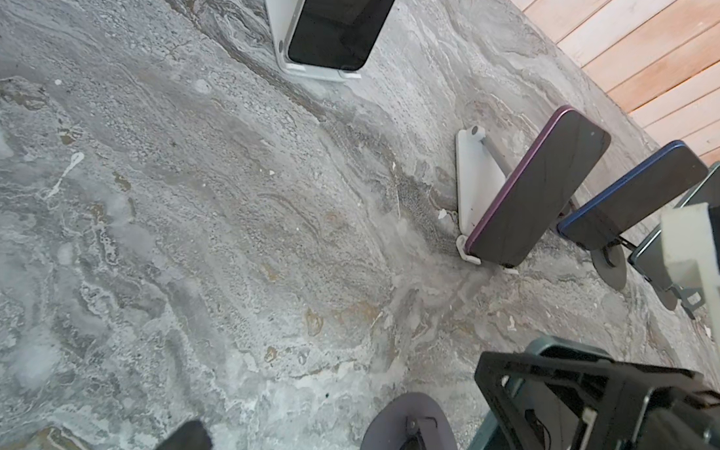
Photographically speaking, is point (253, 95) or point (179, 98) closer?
point (179, 98)

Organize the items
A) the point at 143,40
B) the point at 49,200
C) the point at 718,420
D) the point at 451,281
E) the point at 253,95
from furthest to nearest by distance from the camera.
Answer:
the point at 451,281
the point at 253,95
the point at 143,40
the point at 49,200
the point at 718,420

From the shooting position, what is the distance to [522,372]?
203 millimetres

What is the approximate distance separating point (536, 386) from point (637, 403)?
0.214ft

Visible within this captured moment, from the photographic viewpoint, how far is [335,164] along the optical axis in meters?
0.355

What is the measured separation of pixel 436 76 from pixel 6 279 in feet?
1.211

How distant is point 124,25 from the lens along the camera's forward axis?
0.302 meters

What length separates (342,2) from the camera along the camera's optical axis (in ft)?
1.031

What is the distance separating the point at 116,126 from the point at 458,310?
0.910 feet

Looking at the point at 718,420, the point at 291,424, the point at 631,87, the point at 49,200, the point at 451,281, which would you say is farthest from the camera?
the point at 631,87

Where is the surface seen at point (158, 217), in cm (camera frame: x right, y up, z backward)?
(-11.5, 0.6, -28.2)

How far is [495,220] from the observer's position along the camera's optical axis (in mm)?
367

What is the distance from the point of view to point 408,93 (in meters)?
0.423

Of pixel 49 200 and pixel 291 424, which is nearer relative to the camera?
pixel 49 200

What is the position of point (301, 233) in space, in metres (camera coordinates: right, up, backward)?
(-0.039, -0.005, -0.325)

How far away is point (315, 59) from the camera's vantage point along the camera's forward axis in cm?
34.5

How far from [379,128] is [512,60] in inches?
10.72

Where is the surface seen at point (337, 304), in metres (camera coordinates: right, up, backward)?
(-0.014, -0.051, -0.323)

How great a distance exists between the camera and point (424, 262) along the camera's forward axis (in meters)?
0.375

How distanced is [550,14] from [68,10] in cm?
57.6

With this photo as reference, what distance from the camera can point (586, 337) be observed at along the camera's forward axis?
0.463m

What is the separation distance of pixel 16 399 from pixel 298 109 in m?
0.225

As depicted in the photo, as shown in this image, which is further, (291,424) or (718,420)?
(291,424)
